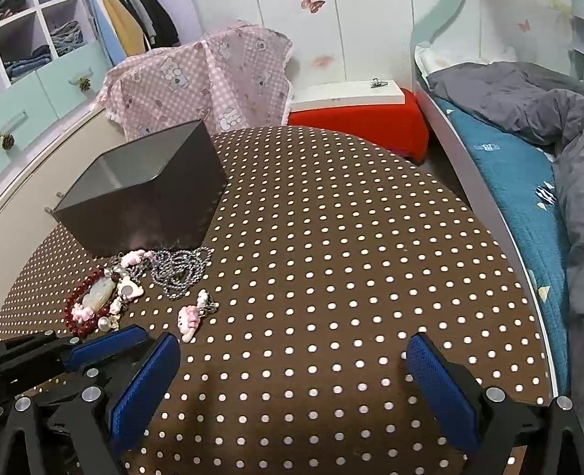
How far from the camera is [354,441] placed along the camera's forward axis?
0.336 ft

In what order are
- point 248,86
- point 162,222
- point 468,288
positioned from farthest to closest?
point 248,86 > point 162,222 > point 468,288

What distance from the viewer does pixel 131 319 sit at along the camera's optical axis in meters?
0.18

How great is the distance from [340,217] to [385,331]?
0.304ft

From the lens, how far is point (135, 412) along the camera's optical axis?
6.4 cm

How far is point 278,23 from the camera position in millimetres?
1215

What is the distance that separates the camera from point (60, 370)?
113mm

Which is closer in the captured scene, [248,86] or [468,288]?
[468,288]

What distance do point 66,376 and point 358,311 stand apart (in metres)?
0.22

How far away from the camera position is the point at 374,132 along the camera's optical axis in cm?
126.6

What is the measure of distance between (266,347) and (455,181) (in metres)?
1.40

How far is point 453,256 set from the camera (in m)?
0.16

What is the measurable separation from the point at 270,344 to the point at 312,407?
0.137ft

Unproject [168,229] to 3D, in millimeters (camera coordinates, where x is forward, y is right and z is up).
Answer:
(197, -91, 7)

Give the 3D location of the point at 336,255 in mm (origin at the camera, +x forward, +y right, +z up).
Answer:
(180, 28, -11)

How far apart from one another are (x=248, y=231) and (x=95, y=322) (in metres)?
0.14

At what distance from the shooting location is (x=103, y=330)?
170mm

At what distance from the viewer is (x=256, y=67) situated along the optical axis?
1.06m

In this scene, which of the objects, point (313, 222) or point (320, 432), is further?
point (313, 222)

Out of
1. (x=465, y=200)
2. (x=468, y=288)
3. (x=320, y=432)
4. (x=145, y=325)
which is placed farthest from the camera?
(x=465, y=200)

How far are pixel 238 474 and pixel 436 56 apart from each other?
5.315 ft

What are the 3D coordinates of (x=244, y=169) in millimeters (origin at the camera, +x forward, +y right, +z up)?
(277, -48, 68)

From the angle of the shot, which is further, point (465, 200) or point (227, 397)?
point (465, 200)
